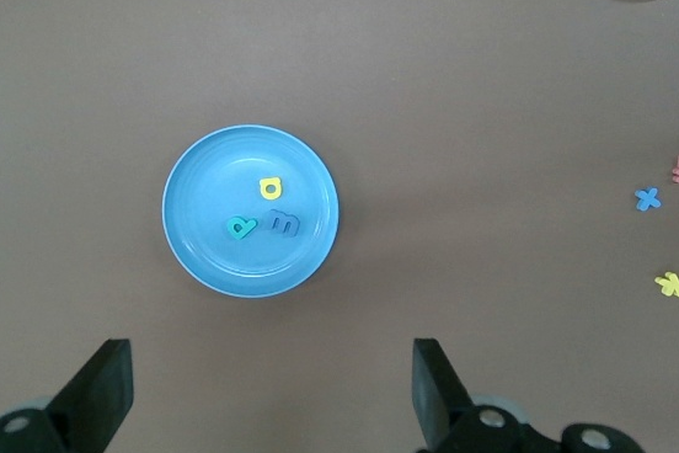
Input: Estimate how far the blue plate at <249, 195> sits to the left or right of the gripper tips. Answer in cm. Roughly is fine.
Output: Left by 5 centimeters
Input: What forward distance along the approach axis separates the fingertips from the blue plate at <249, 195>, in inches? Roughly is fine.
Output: 15 inches
